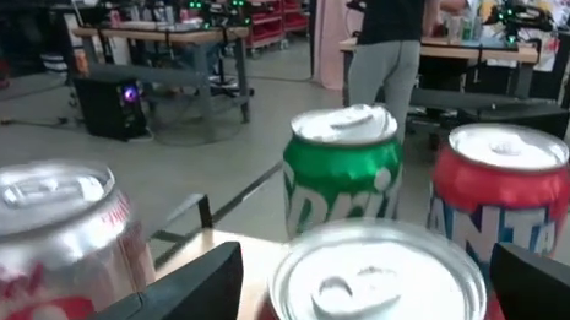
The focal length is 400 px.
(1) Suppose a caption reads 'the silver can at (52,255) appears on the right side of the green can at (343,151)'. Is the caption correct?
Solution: no
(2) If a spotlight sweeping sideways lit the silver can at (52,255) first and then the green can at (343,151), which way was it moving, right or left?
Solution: right
